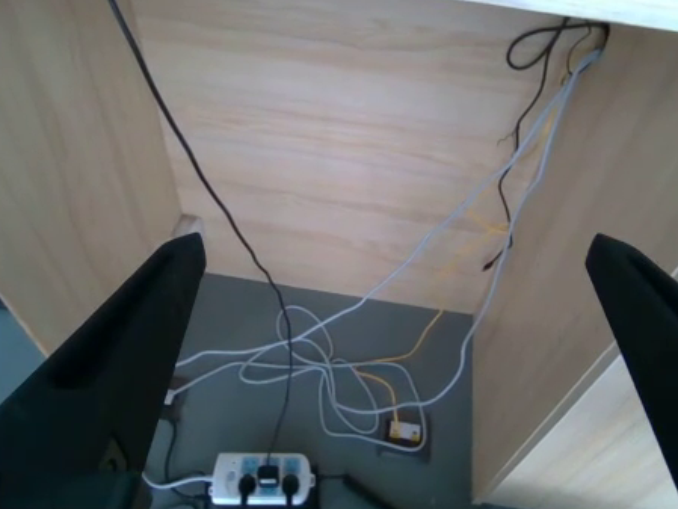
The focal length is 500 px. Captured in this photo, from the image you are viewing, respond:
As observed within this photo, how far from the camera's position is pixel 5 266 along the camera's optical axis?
79.6cm

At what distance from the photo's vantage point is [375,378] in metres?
1.063

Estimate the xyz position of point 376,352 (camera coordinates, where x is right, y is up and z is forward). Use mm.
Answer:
(85, -221, 1101)

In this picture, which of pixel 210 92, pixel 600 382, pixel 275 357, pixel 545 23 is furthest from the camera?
pixel 275 357

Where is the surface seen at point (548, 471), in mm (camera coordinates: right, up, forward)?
(338, -350, 764)

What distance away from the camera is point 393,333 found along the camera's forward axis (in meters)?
1.132

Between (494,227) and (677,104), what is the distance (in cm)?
49.1

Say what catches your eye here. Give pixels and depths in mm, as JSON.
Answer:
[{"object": "power strip", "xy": [228, 481], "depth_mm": 844}]

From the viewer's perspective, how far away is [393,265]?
1.095 metres

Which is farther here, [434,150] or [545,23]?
[434,150]

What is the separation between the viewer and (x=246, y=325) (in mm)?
1126

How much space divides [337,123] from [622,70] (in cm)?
44.1

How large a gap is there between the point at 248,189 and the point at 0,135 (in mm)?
421

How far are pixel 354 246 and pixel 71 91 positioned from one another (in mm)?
583

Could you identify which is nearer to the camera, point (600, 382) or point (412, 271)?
point (600, 382)

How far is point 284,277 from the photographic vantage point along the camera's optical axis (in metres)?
1.183

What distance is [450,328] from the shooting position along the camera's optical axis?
44.89 inches

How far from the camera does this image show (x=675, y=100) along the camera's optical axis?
49.5 cm
